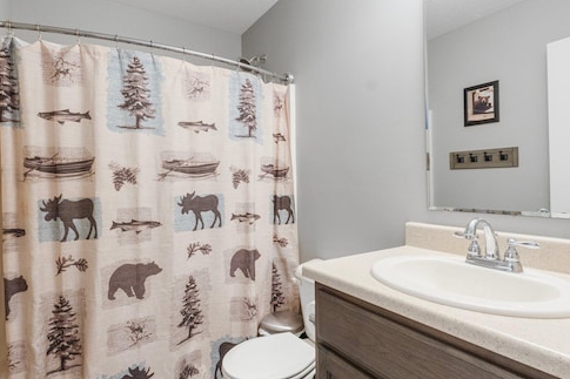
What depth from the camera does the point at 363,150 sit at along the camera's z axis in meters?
1.61

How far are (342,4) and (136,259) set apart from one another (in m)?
1.73

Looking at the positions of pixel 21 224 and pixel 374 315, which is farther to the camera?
pixel 21 224

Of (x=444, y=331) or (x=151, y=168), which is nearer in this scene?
(x=444, y=331)

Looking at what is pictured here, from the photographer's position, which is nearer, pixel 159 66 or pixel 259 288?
pixel 159 66

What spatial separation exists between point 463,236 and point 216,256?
1254 millimetres

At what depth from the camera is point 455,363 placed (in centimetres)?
67

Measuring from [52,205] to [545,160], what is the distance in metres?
1.94

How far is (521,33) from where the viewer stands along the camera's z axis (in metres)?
1.04

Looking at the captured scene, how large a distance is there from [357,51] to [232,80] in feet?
2.41

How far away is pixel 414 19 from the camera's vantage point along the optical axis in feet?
4.40

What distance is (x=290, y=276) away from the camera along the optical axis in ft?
6.79

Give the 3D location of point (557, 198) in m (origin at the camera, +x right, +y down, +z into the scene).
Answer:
(0.86, 0.03, 0.98)

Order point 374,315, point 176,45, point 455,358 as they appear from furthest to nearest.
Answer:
point 176,45 → point 374,315 → point 455,358

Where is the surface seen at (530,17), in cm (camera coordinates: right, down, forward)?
(81, -57, 102)

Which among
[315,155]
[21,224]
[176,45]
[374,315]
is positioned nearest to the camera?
[374,315]

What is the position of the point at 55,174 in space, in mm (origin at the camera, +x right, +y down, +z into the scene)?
(-1035, -71, 1421)

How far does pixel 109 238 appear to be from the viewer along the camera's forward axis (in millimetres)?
1505

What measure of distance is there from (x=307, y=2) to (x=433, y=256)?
168cm

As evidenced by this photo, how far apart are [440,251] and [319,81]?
3.90 ft

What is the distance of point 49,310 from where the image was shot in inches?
55.8

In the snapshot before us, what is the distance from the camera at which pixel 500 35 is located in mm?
1096

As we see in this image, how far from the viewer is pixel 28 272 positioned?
138cm
